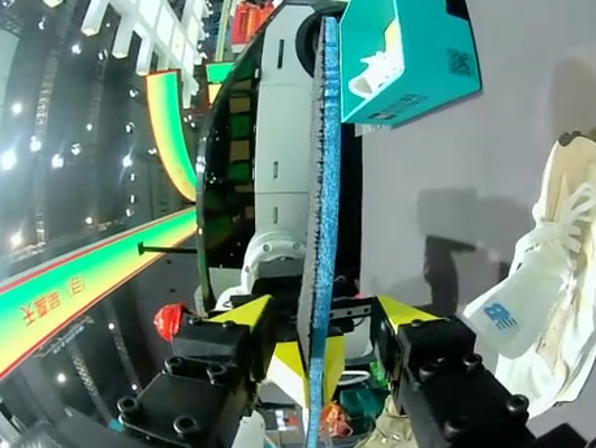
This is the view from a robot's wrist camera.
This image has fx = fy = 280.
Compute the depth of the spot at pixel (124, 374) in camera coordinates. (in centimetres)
485

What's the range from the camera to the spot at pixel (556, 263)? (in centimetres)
14

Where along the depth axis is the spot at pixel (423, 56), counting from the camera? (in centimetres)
29

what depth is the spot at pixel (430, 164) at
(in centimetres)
49

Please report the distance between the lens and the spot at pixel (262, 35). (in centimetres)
232

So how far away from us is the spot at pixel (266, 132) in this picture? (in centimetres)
248

